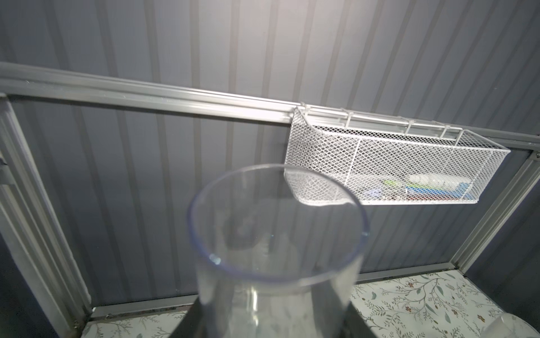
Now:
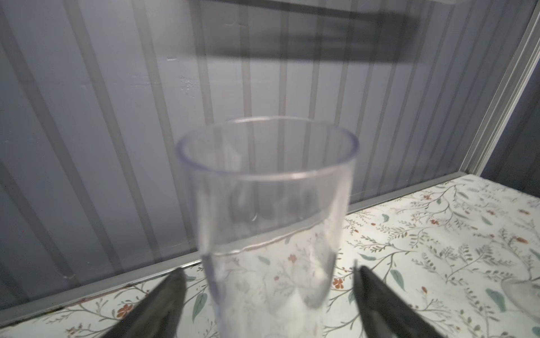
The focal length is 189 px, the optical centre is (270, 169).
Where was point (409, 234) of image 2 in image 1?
[386, 314]
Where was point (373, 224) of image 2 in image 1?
[363, 299]
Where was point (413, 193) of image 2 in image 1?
[401, 278]
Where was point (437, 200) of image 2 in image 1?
[417, 290]
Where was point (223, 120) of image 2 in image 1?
hidden
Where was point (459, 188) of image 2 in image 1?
[439, 282]
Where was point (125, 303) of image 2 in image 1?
hidden
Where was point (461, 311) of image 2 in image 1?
out of view
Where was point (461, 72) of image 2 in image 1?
hidden
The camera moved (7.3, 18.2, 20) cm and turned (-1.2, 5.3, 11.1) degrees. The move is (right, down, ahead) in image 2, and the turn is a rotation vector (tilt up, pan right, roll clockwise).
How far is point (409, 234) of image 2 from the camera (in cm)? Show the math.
Same point in image 1: (386, 314)
Lens distortion: small, but non-square pixels can throw off triangulation
Estimated depth: about 35.2 cm
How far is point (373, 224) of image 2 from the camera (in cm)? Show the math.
Same point in image 1: (363, 299)
Lens distortion: small, but non-square pixels can throw off triangulation
Estimated depth: about 37.5 cm
